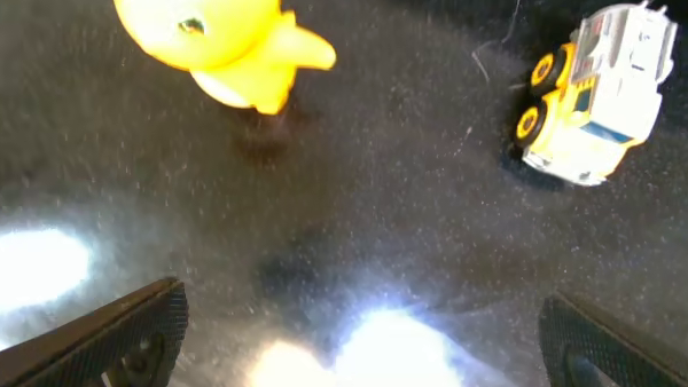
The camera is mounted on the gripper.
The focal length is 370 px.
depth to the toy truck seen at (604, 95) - 213 millimeters
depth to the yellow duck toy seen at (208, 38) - 142 millimeters
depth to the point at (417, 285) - 256 millimeters
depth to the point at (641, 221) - 278 millimeters
